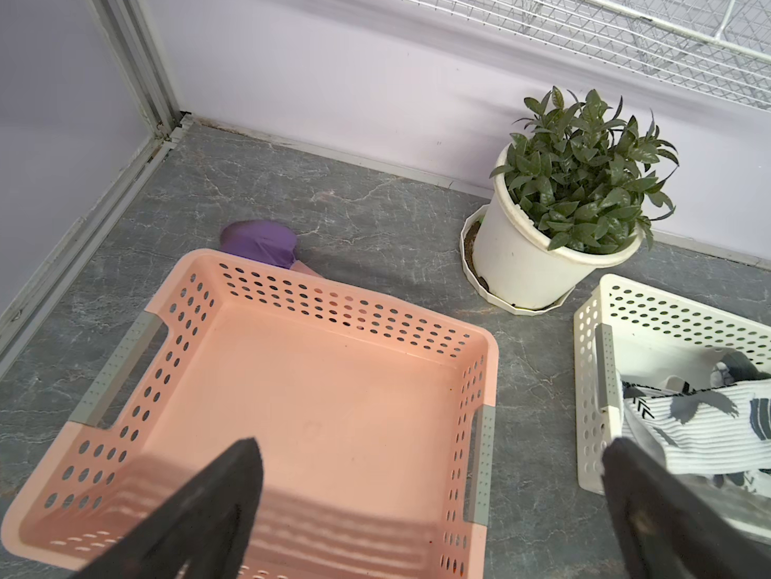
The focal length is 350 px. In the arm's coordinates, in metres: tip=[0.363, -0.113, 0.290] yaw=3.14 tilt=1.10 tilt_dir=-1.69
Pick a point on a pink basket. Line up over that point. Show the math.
Pink basket: at (352, 299)
Where the gripper would land: (354, 508)
Gap right in the image ≈ -0.024 m
Gap up in the image ≈ 0.155 m
Image right, in the arm's axes = (cos(yaw), sin(yaw)) = (cos(3.14), sin(3.14)) = (-1.000, 0.002)
Image up, in the arm's axes = (-sin(yaw), cos(yaw)) = (-0.002, -1.000)
Move = gap right × image right + gap up × image up = -0.024 × (-1.000, 0.002) + 0.155 × (-0.002, -1.000) = (0.024, -0.155) m
New position = tip + move = (0.363, -0.113) + (0.024, -0.155) = (0.387, -0.268) m
Distance to move = √(0.024² + (-0.155)²) = 0.157 m
Lined up to begin with (within 0.02 m)? 0.157 ≥ 0.02, so no
